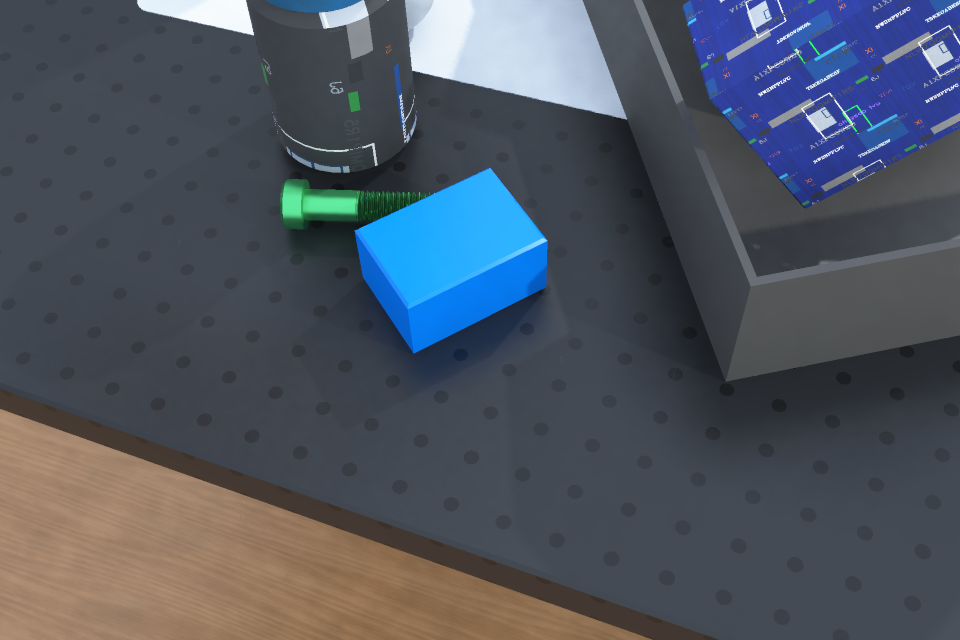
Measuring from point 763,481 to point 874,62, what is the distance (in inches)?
7.16

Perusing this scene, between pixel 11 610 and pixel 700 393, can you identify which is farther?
pixel 11 610

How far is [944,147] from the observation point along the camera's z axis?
63.8 cm

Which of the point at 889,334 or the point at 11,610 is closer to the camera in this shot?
the point at 889,334

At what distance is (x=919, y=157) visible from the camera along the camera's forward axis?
2.081 ft

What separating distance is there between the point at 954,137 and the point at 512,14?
9.80 inches

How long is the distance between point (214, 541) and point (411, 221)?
34.61 inches

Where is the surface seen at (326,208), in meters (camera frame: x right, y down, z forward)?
(-0.075, -0.055, 0.609)

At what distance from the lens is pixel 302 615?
131.3 centimetres

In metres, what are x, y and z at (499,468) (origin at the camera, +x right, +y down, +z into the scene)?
(0.009, 0.065, 0.546)

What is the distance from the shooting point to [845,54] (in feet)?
1.610

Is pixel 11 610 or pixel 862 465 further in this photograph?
pixel 11 610

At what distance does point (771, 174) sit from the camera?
2.069 ft

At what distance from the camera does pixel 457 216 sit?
1.887ft

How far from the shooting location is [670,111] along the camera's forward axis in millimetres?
573

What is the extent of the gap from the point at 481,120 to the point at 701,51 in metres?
0.169

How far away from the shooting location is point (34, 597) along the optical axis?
1.332m

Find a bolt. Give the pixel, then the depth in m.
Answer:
[337, 204], 0.608 m
